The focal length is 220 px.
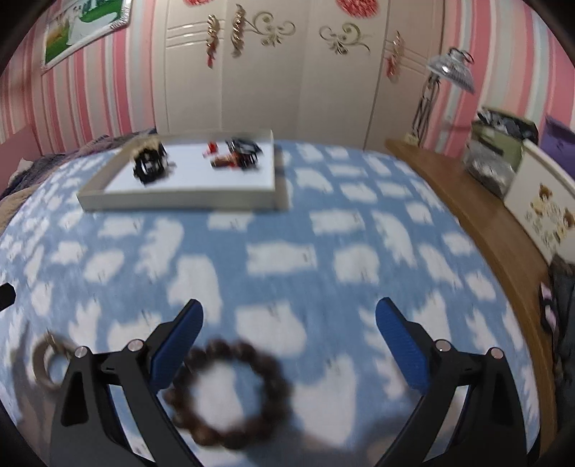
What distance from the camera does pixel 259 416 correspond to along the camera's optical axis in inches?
4.76

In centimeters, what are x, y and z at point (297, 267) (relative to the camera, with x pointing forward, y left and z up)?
(22.7, -1.0, -3.3)

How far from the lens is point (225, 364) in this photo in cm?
14.8

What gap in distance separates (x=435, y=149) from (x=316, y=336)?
54.45 inches

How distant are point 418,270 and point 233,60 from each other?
113.7cm

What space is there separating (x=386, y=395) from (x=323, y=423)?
5.8cm

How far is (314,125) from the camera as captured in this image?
1.082 metres

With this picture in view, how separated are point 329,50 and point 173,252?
1.147 metres

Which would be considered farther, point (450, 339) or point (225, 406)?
point (450, 339)

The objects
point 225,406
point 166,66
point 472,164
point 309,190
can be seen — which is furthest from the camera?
point 166,66

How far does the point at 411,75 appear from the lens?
0.850 m

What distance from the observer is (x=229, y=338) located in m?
0.166

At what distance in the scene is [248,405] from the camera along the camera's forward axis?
0.415ft

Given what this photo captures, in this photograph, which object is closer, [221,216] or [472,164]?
[221,216]

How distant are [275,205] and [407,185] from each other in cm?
27.5

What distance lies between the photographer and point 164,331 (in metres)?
0.075

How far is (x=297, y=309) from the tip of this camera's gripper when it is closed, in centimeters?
7.1

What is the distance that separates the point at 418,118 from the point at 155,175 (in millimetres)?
1150

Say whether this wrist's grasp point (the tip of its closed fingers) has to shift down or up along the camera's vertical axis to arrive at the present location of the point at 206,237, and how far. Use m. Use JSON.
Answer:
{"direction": "up", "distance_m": 0.034}

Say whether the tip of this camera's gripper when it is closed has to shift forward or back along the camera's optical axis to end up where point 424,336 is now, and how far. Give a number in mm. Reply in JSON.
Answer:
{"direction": "back", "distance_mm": 60}

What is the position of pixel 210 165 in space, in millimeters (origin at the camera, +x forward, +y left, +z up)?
(366, 138, 126)

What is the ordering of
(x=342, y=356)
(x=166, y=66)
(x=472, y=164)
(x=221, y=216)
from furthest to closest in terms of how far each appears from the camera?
(x=166, y=66) > (x=472, y=164) > (x=221, y=216) > (x=342, y=356)

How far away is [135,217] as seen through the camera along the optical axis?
256mm

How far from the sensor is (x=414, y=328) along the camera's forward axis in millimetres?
75

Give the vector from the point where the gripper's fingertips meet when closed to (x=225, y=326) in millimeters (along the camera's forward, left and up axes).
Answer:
(44, 54, -41)

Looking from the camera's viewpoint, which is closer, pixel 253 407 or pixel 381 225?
pixel 253 407

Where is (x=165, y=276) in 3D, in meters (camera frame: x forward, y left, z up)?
(0.199, 0.125, -0.042)
